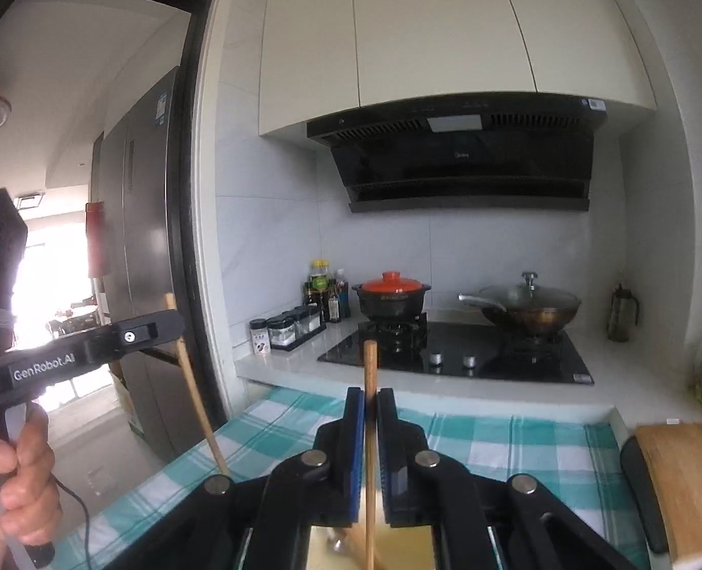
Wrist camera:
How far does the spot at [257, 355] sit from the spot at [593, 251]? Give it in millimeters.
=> About 1227 mm.
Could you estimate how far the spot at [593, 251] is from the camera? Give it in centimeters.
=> The camera is 88 cm from the spot at [593, 251].
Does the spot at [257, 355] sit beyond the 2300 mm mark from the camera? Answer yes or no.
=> No
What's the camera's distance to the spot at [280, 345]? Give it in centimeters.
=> Its depth is about 98 cm.
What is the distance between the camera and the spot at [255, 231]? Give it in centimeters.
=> Close to 100 cm.
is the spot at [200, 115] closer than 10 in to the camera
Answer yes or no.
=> No
